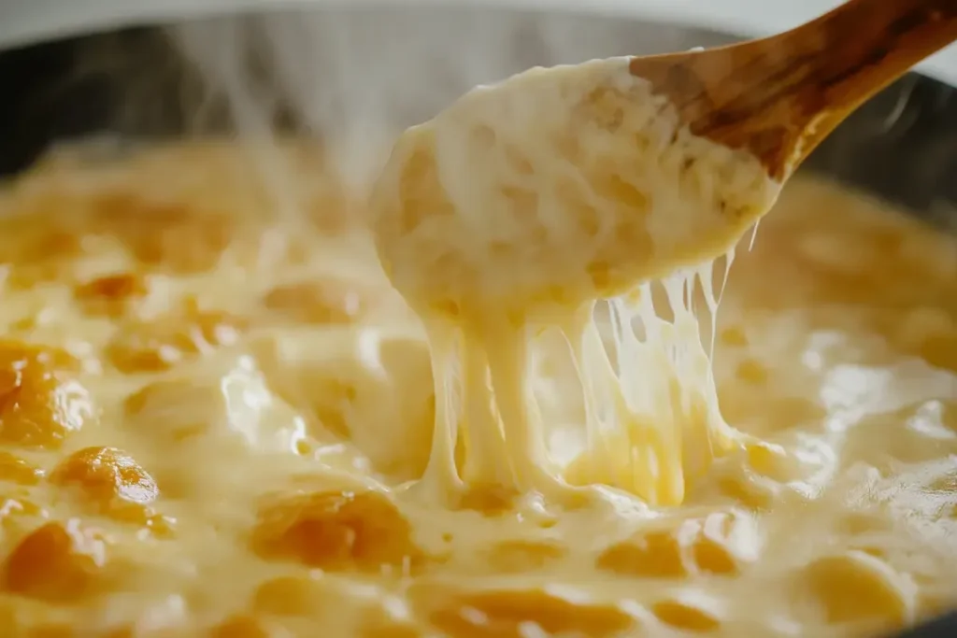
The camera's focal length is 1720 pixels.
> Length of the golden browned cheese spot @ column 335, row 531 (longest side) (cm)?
2.7 centimeters
